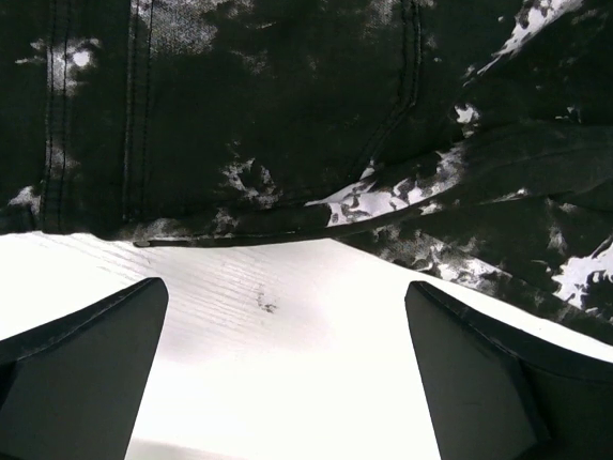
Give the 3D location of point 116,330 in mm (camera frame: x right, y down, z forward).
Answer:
(-51, 27, 110)

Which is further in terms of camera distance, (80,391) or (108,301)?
(108,301)

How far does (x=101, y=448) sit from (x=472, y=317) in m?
0.099

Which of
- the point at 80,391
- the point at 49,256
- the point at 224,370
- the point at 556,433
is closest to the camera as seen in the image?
the point at 556,433

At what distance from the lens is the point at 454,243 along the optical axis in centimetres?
29.5

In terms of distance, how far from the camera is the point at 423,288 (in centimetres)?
13.6

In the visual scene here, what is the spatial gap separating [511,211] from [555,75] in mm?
93

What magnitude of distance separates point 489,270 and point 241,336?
0.604 ft

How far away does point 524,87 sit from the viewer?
10.71 inches

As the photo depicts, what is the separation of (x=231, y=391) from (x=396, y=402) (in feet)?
0.426

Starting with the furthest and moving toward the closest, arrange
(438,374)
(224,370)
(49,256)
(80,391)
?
(224,370) → (49,256) → (438,374) → (80,391)

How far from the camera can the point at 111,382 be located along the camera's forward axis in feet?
0.353

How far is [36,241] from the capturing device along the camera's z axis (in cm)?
24.1

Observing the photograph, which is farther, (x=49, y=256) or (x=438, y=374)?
(x=49, y=256)

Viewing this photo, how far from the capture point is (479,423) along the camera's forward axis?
9.0 centimetres

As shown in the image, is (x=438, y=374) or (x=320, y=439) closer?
(x=438, y=374)

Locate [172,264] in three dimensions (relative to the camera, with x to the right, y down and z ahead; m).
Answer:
(-0.084, 0.022, 0.263)

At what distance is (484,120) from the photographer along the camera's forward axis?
26.3 centimetres

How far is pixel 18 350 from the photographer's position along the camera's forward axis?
82 millimetres

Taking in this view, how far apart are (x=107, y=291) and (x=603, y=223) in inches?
14.05

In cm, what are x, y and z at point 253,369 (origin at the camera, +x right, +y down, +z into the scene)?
(-3.7, 9.8, 28.9)

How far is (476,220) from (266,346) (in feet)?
0.562

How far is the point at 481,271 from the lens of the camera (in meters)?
0.303
